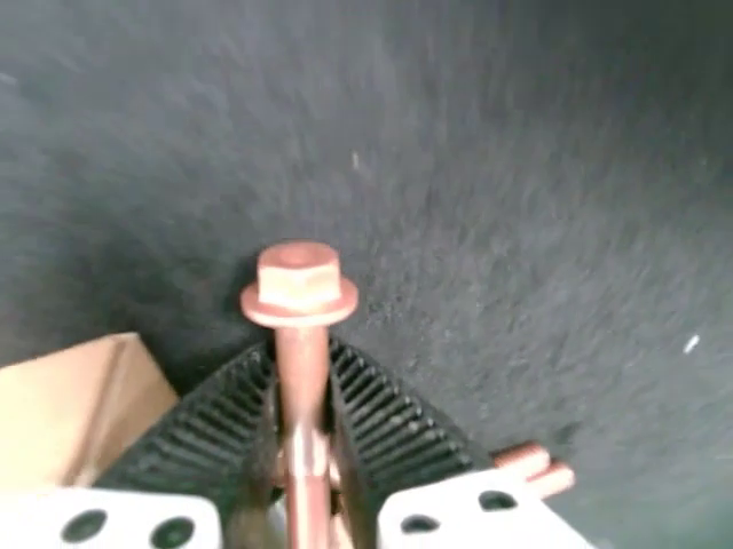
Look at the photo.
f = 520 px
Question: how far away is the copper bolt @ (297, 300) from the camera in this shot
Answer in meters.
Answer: 0.102 meters

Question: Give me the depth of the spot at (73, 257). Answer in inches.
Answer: 4.4 inches

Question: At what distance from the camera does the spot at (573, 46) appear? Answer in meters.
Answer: 0.112 meters

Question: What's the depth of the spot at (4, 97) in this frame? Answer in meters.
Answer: 0.095 meters

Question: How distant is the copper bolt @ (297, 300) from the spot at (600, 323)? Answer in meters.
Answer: 0.094 meters

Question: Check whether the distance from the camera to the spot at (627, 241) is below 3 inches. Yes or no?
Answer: no

